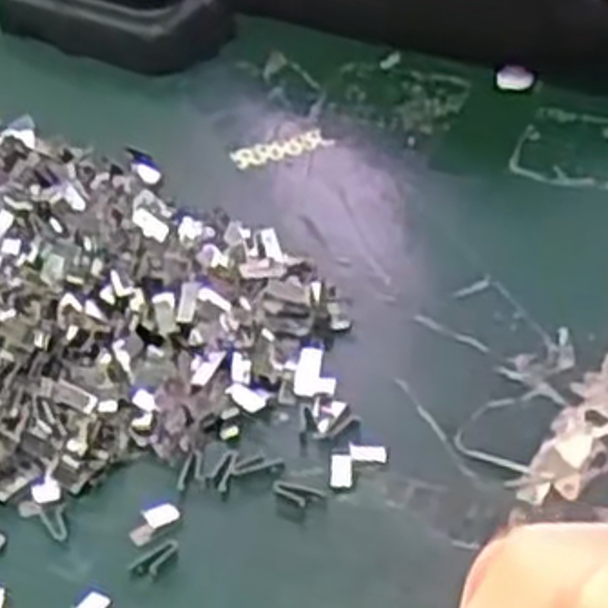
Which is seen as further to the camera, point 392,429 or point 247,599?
point 392,429

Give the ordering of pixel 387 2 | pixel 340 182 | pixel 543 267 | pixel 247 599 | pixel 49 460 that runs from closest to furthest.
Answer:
pixel 247 599 < pixel 49 460 < pixel 543 267 < pixel 340 182 < pixel 387 2

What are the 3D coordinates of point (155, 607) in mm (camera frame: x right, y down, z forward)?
(-37, 76, 306)

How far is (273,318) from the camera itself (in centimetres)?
37.7

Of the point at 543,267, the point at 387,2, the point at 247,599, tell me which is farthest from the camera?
the point at 387,2

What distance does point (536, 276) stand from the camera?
39.5 centimetres

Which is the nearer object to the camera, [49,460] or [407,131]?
[49,460]

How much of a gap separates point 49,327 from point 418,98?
0.621 ft

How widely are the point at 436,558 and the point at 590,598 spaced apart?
0.144 meters

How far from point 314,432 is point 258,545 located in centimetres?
4.0

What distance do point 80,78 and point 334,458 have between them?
0.273 m

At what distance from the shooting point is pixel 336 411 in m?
0.354

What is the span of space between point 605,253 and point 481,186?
0.058 meters

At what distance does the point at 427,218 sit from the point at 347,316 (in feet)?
0.191

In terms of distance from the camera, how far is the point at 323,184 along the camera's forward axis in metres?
0.446

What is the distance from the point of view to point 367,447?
0.342 m

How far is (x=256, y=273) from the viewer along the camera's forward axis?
1.284ft

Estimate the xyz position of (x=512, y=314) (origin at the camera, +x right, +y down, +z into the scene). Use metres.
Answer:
(0.064, 0.004, 0.385)

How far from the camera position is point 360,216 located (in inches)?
16.81

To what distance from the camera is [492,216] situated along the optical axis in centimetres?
42.5

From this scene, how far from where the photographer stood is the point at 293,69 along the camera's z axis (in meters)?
0.515

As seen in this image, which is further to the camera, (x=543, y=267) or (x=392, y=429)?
(x=543, y=267)

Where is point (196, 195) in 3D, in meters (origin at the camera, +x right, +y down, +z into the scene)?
(-0.039, -0.039, 0.454)
